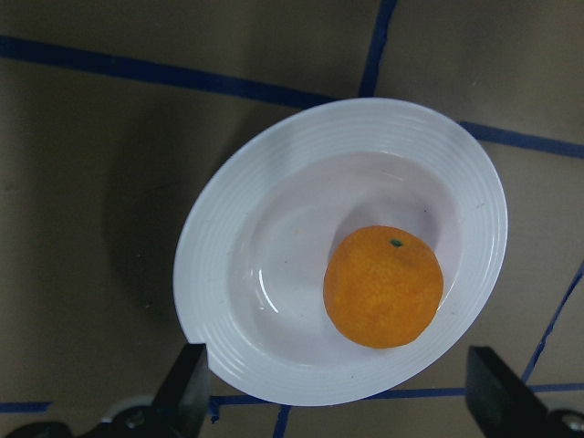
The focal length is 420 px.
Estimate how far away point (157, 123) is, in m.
0.244
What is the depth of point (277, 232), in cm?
28.0
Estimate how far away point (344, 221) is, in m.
0.291
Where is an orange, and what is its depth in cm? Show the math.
Position in the image: (384, 283)
Edge pixels: (363, 344), (401, 230)
Apparent size = √((401 - 363)² + (344 - 230)²) = 120 px
Real size ≈ 7.4 cm
Depth = focal length · real size / apparent size = 420 · 7.4 / 120 = 25.9 cm
